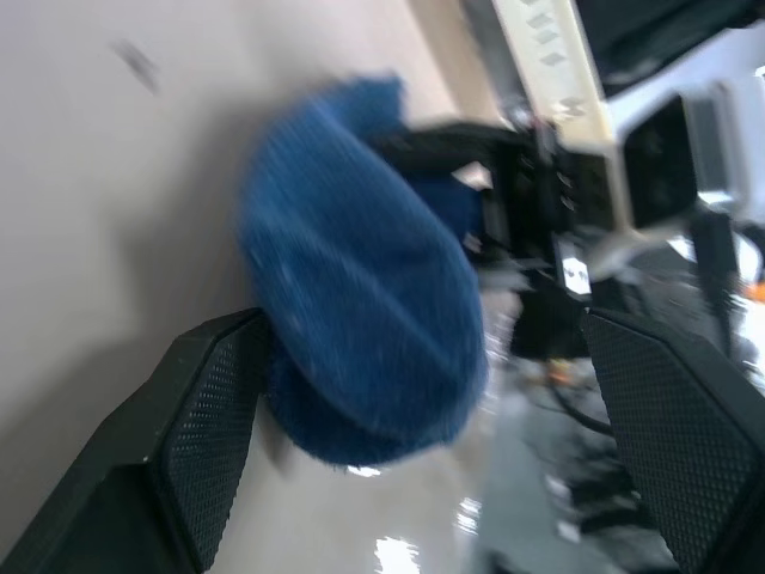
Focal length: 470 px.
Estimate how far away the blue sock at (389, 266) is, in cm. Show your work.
True span ≈ 4.9 cm
Edges: (254, 290), (464, 254)
Span in pixels = √((464 − 254)² + (290 − 254)²) = 213 px
Depth = focal length × true span ÷ span in pixels = 470 × 4.9 ÷ 213 = 10.8 cm
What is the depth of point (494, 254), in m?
0.196
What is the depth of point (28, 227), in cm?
7.3
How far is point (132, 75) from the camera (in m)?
0.096
